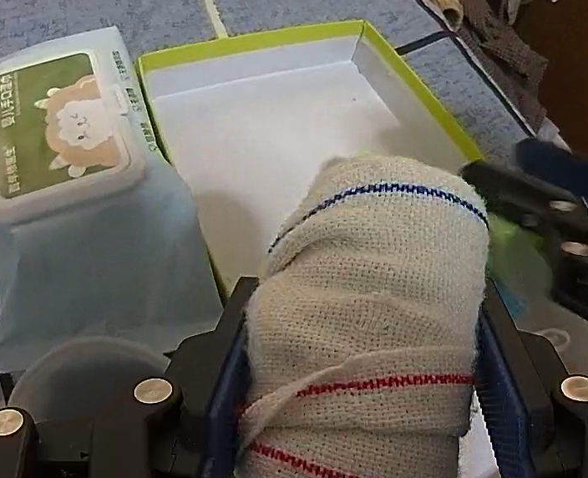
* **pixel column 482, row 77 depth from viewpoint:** 33.3 cm.
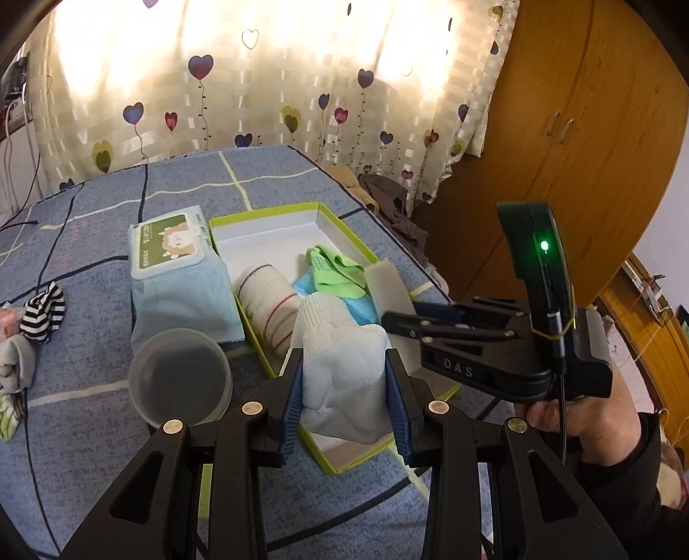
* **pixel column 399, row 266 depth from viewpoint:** 33.7 cm.
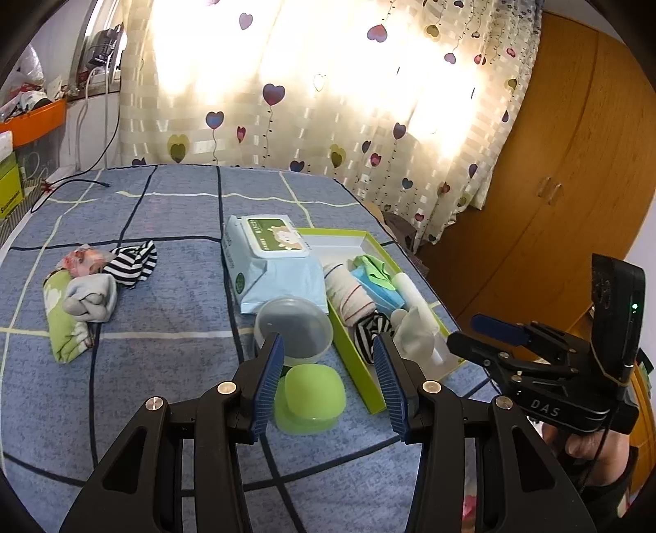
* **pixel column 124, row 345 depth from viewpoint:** 18.9 cm.
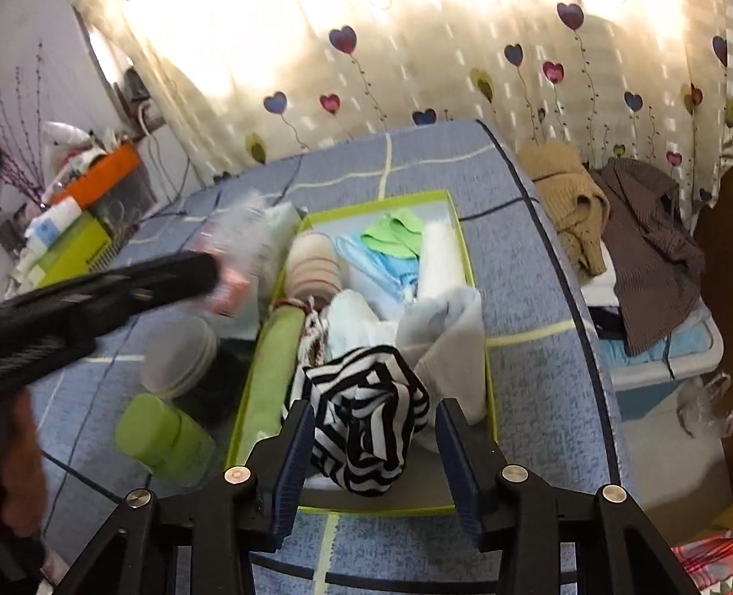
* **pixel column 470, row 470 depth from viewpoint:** 7.6 cm.
